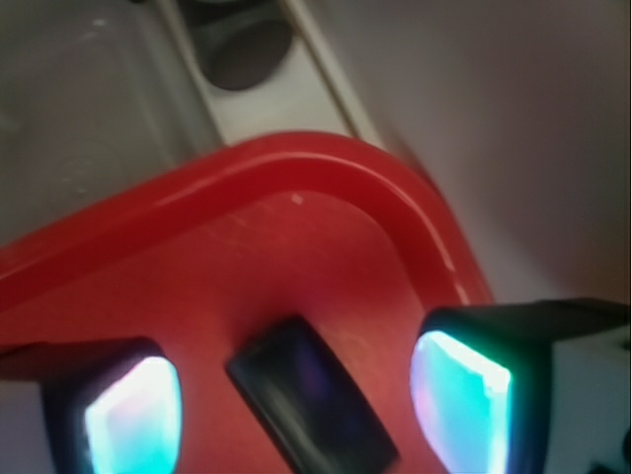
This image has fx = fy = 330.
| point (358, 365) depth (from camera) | 0.114 metres |
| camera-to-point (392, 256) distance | 0.119 metres |
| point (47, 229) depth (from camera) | 0.097 metres |
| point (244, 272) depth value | 0.114 metres |
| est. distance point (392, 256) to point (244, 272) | 0.054 metres |
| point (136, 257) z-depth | 0.111 metres |
